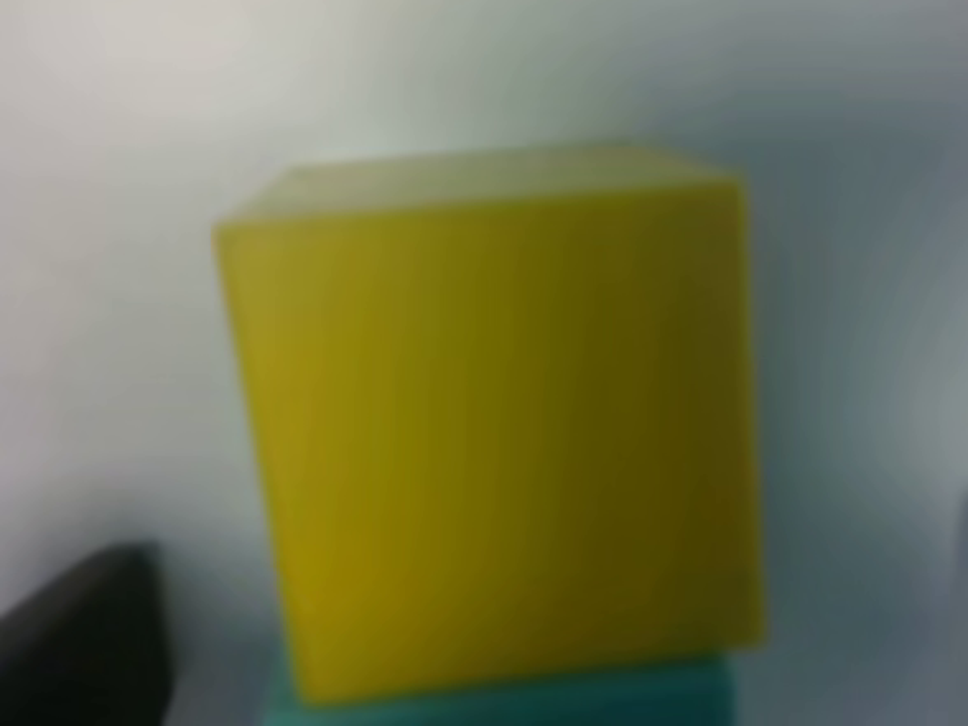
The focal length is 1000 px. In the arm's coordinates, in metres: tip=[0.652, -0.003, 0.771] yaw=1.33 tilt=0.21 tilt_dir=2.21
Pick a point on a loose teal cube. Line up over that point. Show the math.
Loose teal cube: pixel (494, 702)
Going straight down, the gripper lands at: (543, 563)
Error right in the picture ~ -0.012 m
Error up in the picture ~ 0.005 m, ignoring height (the point only appears below the landing spot because of the viewpoint)
Picture right, in the arm's axes = (cos(yaw), sin(yaw)) = (cos(1.33), sin(1.33)) = (0.238, 0.971)
Picture up, in the arm's axes = (-sin(yaw), cos(yaw)) = (-0.971, 0.238)
Move = error right * picture right + error up * picture up = -0.012 * (0.238, 0.971) + 0.005 * (-0.971, 0.238) = (-0.008, -0.010) m
New position = tip + move = (0.652, -0.003) + (-0.008, -0.010) = (0.644, -0.013) m
Distance to move = sqrt((-0.008)**2 + (-0.010)**2) = 0.013 m
Lined up already (within 0.02 m)? 0.013 < 0.02, so yes
